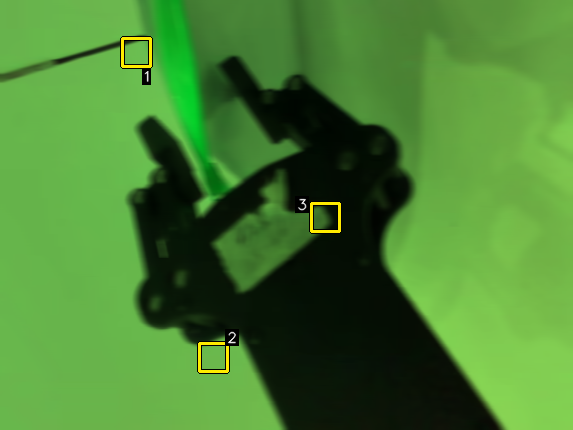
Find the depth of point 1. 42.5 centimetres.
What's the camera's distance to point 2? 50.5 centimetres.
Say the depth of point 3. 13.4 centimetres.
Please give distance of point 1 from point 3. 34.0 centimetres.
